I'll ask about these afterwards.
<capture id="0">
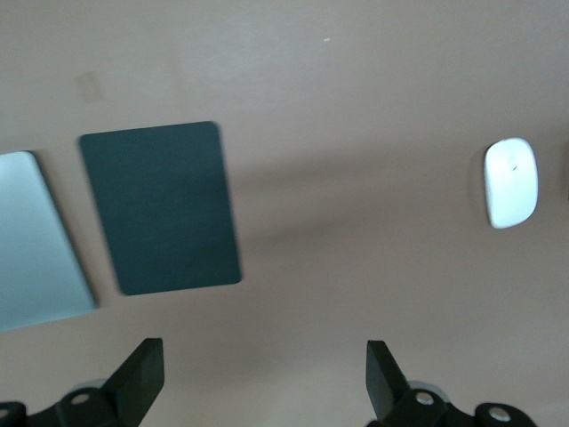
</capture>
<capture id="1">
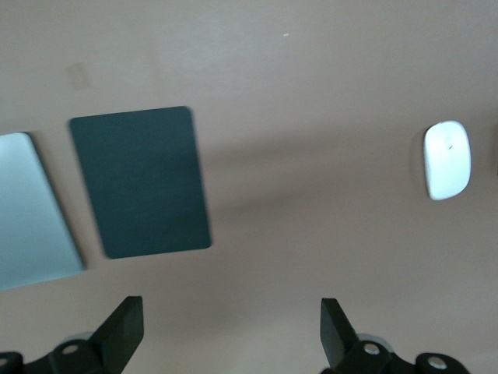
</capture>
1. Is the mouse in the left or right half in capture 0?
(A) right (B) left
A
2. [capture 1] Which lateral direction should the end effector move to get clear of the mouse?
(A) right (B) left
B
